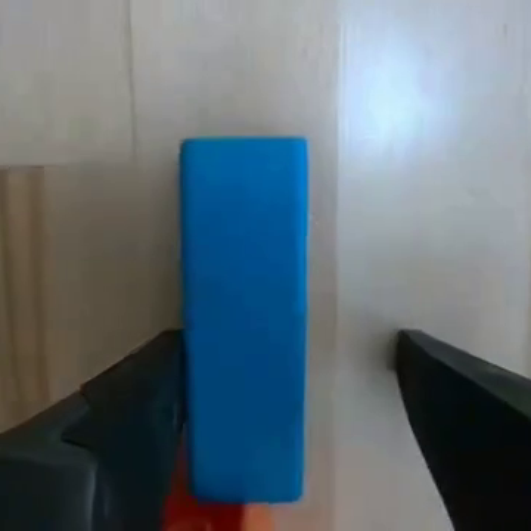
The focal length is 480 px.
1. To get the tool pointing straight at the blue block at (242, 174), which way do I go and by how much?
a. left 1.2 cm, then up 4.1 cm
b. left 1.2 cm, then down 4.1 cm
a. left 1.2 cm, then up 4.1 cm
2. Give me the range from the camera to the blue block.
a. 20.9 cm
b. 8.8 cm
c. 13.6 cm
d. 32.4 cm
b. 8.8 cm
